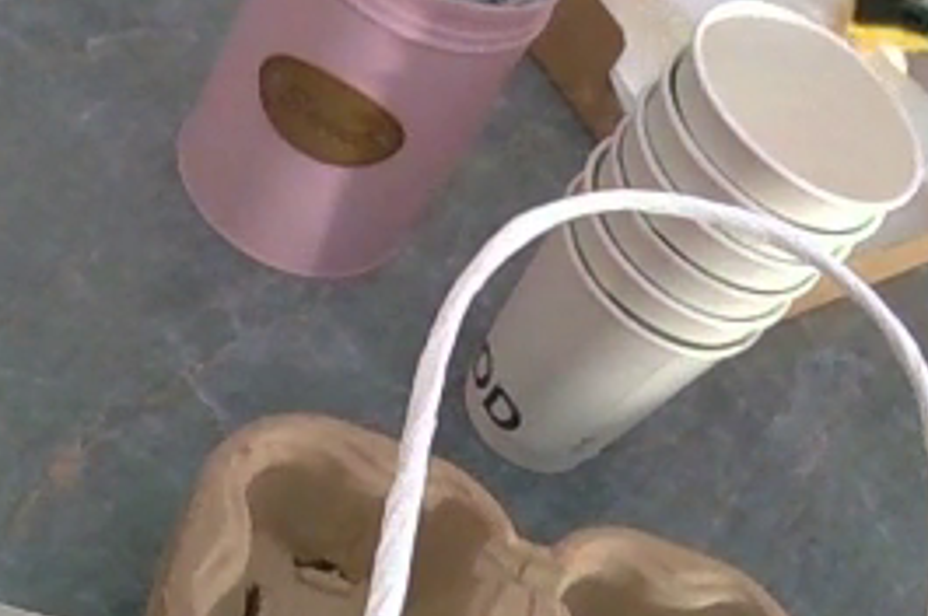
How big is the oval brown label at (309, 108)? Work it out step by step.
Actual size ≈ 5.5 cm
Edge pixels: (261, 81), (392, 156)
Size in the image = √((392 − 261)² + (156 − 81)²) = 151 px
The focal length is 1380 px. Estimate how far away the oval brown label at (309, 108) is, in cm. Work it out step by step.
Depth = focal length × actual size / size in the image = 1380 × 5.5 / 151 = 50.3 cm
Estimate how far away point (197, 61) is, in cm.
61.5
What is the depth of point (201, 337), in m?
0.527
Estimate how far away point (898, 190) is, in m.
0.436
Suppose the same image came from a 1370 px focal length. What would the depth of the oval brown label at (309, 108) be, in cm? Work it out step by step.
Depth = focal length × actual size / size in the image = 1370 × 5.5 / 151 = 49.9 cm
